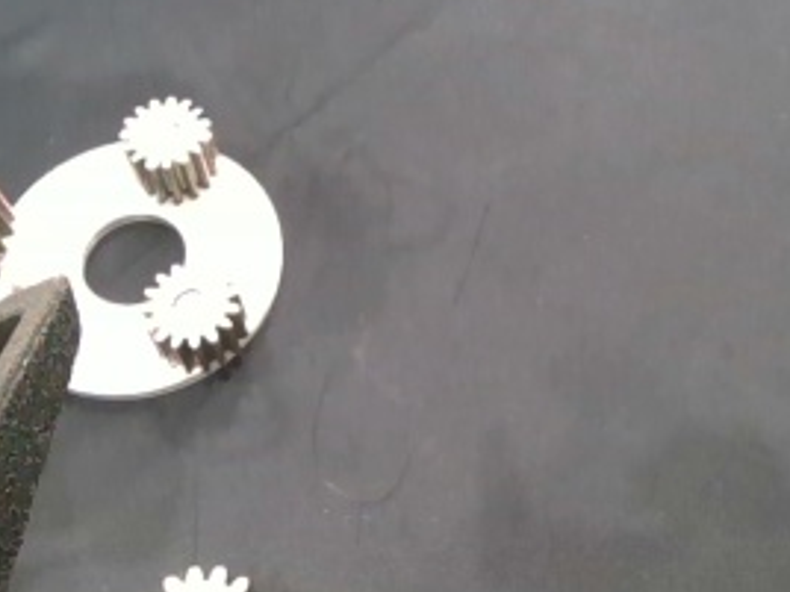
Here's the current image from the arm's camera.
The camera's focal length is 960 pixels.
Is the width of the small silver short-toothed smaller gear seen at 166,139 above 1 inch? yes
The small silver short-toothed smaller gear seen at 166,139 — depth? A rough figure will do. approx. 18 inches
